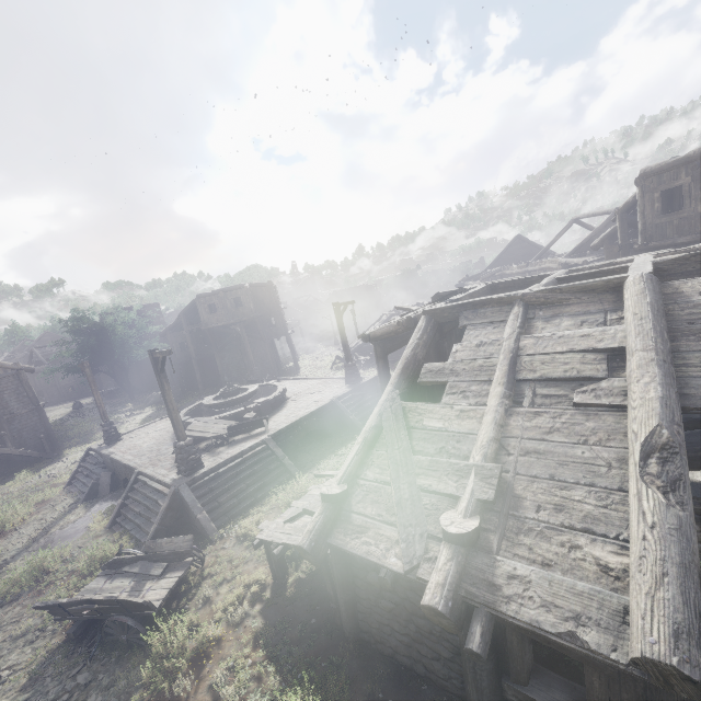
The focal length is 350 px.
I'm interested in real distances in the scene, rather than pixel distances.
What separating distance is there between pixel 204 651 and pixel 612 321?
10.6m

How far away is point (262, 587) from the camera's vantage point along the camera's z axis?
8.91 m

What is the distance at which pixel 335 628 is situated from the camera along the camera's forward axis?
24.0 ft

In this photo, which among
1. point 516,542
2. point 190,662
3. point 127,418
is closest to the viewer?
point 516,542

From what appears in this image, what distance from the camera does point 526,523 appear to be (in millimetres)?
4691

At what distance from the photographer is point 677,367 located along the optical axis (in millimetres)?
5184

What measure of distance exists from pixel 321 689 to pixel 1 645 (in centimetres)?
910

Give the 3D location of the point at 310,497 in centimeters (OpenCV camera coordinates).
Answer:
(-114, 420, 1000)

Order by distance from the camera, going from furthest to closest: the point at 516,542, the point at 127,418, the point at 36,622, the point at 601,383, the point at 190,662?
the point at 127,418 → the point at 36,622 → the point at 190,662 → the point at 601,383 → the point at 516,542

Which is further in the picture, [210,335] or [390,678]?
[210,335]

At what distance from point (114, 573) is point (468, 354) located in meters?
11.2

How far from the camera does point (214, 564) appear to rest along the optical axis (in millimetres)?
10180

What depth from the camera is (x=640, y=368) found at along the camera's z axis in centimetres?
512

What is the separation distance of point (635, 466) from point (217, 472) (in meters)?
12.6

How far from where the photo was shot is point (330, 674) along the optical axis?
6191 millimetres

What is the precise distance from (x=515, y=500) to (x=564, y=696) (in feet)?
8.66

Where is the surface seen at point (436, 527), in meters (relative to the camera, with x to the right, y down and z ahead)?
(1.28, 2.64, 5.23)

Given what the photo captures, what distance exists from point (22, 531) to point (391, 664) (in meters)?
17.3

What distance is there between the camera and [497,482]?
515 centimetres

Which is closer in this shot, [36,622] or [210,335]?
[36,622]

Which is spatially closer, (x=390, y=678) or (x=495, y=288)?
(x=390, y=678)

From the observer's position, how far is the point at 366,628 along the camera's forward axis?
22.1ft

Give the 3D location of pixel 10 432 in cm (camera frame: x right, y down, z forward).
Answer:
(-2397, 575, 2470)
